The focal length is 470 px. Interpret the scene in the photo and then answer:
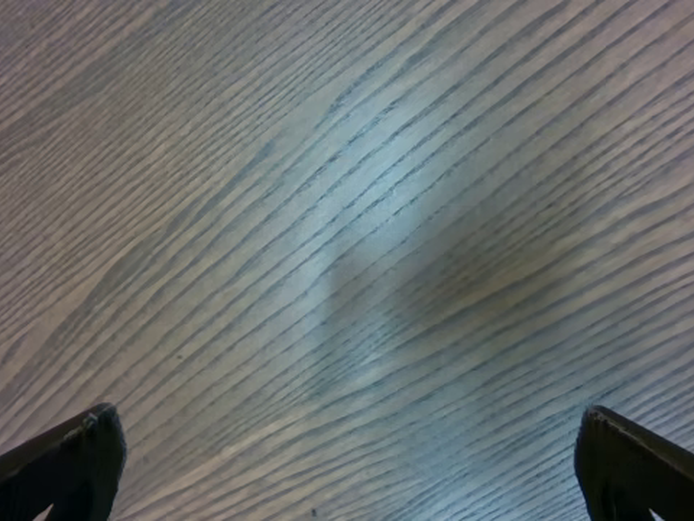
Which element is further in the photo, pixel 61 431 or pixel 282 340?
pixel 282 340

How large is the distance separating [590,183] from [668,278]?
2.18 inches

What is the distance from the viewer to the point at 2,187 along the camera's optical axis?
0.862 feet

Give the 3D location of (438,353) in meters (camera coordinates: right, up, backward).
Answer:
(0.045, -0.046, -0.231)

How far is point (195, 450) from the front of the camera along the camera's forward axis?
259 millimetres

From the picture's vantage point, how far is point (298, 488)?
252 mm

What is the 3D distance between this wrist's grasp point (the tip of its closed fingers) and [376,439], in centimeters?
15.8

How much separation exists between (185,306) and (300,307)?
2.49 inches

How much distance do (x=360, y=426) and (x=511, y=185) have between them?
140 millimetres

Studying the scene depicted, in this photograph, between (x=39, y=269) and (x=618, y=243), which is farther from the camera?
(x=39, y=269)

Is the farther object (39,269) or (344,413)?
(39,269)

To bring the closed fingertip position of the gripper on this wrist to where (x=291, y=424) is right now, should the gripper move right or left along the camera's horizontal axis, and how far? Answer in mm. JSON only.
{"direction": "left", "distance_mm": 29}

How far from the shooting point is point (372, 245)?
0.756ft

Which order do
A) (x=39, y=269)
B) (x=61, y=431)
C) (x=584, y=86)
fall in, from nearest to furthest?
(x=61, y=431) < (x=584, y=86) < (x=39, y=269)

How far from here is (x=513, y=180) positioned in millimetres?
216

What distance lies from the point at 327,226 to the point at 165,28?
13.1cm

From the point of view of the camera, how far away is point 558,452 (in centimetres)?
22.6

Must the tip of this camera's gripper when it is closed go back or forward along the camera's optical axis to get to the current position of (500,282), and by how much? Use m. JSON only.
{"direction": "forward", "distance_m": 0.127}

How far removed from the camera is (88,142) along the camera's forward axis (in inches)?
9.87

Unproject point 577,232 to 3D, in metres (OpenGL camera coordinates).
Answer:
(0.106, 0.013, -0.214)

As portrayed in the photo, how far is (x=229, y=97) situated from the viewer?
23.5 cm

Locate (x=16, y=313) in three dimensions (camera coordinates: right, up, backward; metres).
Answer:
(-0.191, -0.031, -0.269)

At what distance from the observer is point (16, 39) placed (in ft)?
0.83

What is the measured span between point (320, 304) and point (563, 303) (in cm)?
11.6

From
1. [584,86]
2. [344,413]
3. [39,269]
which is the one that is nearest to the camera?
[584,86]

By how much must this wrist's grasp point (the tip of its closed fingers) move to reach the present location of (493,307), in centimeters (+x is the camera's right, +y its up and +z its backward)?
(7.0, 1.2, -12.9)

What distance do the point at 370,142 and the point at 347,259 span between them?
5.8cm
